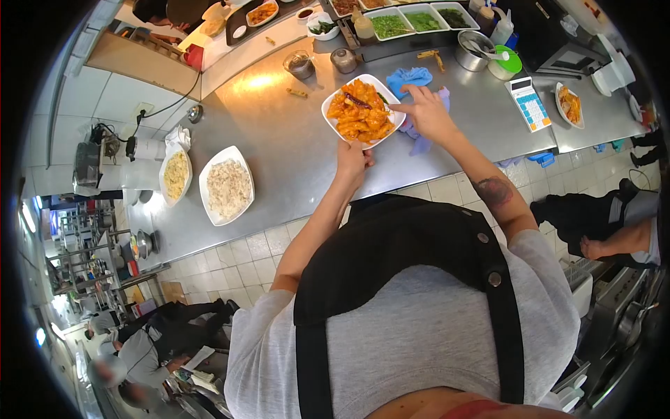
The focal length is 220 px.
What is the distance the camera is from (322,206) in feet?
1.25

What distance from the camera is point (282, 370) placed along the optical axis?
0.494 feet

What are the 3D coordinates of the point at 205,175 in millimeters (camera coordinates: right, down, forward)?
(-471, -149, 600)

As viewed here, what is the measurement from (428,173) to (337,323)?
0.47 m

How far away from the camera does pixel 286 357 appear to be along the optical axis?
0.16 m

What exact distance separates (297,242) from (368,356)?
259mm

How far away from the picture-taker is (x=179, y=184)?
2.249 ft

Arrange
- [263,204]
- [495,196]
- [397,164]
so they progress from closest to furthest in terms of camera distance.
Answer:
[495,196], [397,164], [263,204]

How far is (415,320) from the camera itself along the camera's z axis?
0.17m

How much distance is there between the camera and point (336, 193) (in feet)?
1.22

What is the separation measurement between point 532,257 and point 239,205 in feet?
2.29

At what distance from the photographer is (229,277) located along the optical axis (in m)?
1.86

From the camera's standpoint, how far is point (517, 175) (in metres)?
1.18

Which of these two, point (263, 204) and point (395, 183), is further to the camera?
point (263, 204)

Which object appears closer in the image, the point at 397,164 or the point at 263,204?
the point at 397,164

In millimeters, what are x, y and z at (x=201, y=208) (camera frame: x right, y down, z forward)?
(-593, -49, 734)

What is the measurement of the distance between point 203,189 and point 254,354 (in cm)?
63.4

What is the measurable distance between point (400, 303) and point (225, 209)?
1.966 feet

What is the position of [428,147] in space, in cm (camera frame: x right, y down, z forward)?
(21.4, -19.0, 51.3)

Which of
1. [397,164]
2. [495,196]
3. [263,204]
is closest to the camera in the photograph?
[495,196]

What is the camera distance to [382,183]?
0.56 metres

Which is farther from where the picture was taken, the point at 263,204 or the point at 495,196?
the point at 263,204

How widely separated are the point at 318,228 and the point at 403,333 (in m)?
0.24
